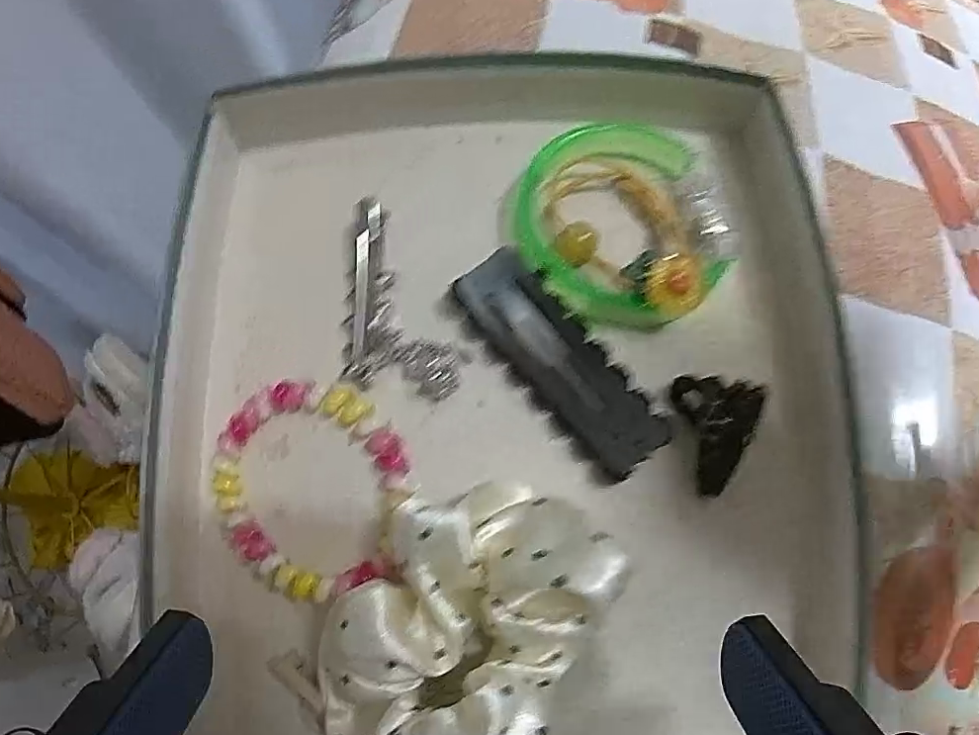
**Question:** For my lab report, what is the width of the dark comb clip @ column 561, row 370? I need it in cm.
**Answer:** 2.7cm.

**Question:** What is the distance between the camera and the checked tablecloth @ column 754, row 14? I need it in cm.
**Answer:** 22.3cm.

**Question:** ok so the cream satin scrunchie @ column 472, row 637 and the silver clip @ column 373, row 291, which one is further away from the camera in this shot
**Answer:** The silver clip.

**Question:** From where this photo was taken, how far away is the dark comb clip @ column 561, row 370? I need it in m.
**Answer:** 0.187m.

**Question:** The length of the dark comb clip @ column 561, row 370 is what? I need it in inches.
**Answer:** 3.1in.

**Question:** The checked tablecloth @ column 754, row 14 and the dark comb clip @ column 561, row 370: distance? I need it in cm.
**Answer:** 22.4cm.

